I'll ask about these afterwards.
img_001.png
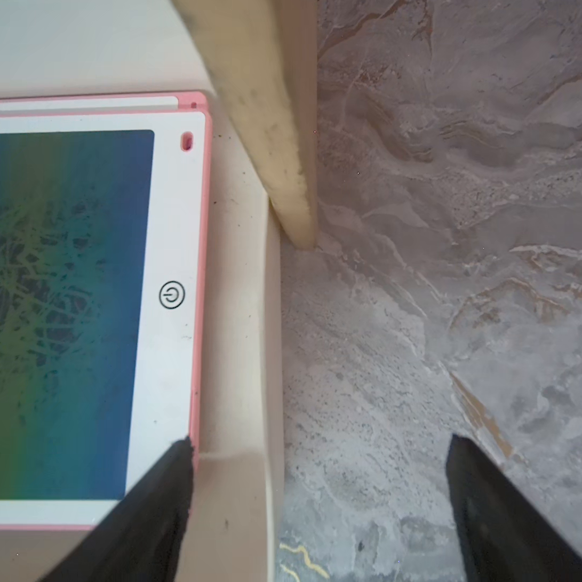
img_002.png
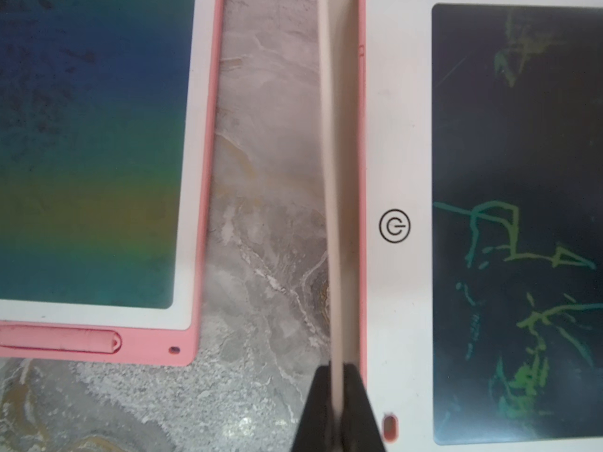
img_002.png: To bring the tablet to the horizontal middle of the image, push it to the left.
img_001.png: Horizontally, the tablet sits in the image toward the left.
